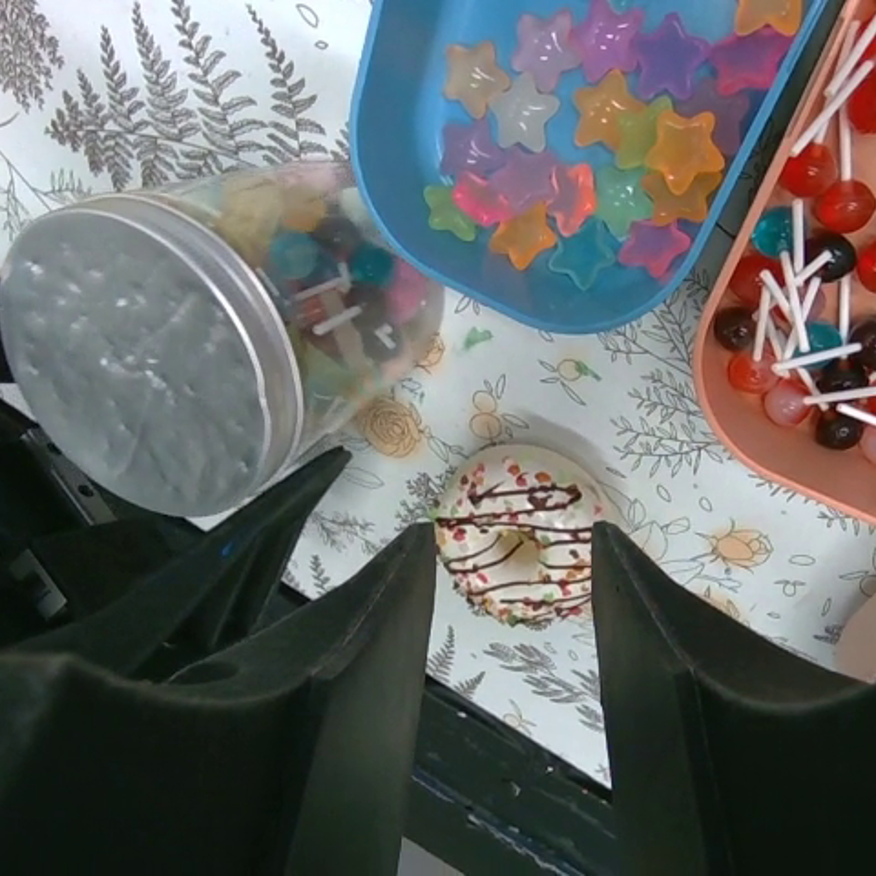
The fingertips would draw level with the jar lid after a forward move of 0.050 meters.
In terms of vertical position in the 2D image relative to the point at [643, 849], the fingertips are further up.
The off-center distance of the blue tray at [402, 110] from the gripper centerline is 0.034 meters left.
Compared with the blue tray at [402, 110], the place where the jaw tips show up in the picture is lower.
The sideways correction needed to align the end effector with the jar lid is 0.091 meters left.
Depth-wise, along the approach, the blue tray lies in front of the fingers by 0.130 meters.
